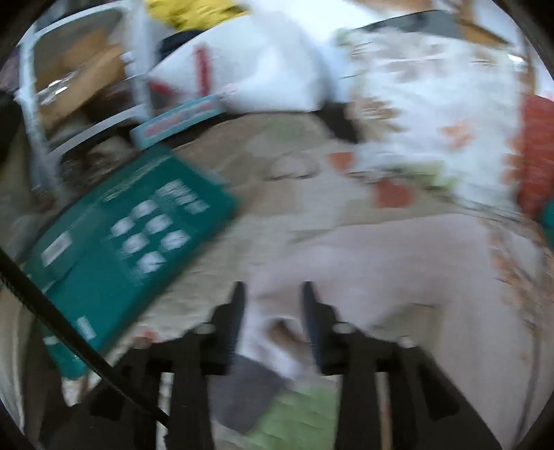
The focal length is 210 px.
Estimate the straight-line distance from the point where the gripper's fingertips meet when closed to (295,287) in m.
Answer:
0.097

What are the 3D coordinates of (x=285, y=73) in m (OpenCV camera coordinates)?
(0.025, -0.373, 0.405)

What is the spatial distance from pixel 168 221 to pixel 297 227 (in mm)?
164

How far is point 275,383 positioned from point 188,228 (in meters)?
0.188

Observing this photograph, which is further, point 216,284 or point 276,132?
point 276,132

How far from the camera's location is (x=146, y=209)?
228mm

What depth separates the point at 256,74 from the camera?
39.9 centimetres

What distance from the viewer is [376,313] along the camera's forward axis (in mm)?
195

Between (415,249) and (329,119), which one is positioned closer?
(415,249)

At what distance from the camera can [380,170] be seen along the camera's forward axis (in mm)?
346

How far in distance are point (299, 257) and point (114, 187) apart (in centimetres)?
27.5

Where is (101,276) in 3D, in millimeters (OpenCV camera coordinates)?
(-191, 51, 173)

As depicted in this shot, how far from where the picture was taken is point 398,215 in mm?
297

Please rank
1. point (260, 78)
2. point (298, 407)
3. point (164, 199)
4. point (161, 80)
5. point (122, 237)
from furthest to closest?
point (161, 80) → point (260, 78) → point (164, 199) → point (122, 237) → point (298, 407)

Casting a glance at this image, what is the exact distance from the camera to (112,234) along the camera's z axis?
7.86 inches

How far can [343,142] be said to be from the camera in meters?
0.484

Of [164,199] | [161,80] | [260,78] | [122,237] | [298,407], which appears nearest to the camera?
[298,407]

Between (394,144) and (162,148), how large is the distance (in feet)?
1.352

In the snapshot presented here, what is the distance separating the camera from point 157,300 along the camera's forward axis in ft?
0.655

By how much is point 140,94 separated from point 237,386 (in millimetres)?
767

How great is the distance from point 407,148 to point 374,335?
331 millimetres

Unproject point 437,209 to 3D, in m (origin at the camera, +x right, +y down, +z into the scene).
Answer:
(0.291, -0.038, 0.298)

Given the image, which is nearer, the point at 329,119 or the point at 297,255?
the point at 297,255

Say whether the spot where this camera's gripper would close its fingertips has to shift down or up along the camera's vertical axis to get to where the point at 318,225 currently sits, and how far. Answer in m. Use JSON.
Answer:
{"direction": "up", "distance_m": 0.042}

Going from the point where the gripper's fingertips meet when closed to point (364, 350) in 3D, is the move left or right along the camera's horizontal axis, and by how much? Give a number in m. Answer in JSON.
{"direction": "right", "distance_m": 0.032}

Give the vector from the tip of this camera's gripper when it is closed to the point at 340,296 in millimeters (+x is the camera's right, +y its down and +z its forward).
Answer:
(71, 36, 82)

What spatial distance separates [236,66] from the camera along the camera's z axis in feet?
1.230
